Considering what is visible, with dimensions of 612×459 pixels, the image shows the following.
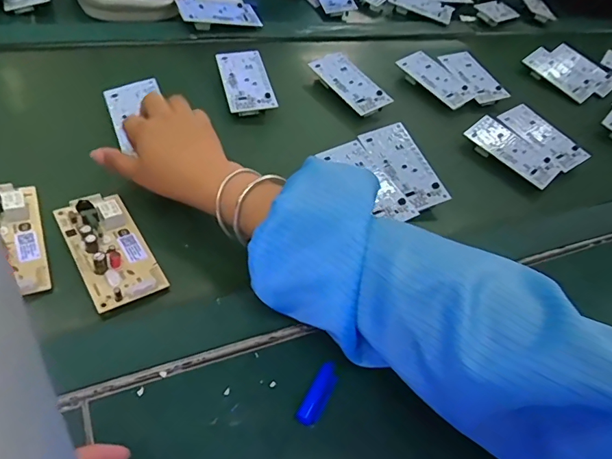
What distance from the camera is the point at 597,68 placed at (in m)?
0.775

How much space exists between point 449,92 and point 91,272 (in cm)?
50.7

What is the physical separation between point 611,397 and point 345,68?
489 mm

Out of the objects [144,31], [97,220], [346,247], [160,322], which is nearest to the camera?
[346,247]

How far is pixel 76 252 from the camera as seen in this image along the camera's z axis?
363 millimetres

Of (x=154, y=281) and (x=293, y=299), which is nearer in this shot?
(x=293, y=299)

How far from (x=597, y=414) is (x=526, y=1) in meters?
0.949

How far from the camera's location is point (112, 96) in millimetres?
479

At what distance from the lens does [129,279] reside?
358 mm

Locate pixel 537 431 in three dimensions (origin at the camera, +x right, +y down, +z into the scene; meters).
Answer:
(0.131, 0.114, 0.254)

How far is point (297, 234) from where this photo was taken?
0.309 m

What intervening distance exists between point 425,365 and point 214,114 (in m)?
0.362

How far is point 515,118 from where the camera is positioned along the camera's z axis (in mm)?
604

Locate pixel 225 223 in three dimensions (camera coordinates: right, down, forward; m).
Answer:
(-0.064, -0.005, 0.360)

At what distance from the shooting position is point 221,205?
1.170 feet

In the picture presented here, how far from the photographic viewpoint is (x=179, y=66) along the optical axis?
1.793ft

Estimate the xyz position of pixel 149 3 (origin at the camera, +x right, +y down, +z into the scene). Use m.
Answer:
(-0.210, -0.304, 0.604)

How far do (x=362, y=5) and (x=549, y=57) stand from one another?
1.071ft

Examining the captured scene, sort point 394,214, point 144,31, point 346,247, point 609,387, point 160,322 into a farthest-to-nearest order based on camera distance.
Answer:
point 144,31
point 394,214
point 160,322
point 346,247
point 609,387

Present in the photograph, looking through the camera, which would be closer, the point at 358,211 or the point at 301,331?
the point at 358,211

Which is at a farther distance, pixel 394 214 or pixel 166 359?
pixel 394 214

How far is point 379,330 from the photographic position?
12.18 inches

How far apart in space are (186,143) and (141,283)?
0.125 meters
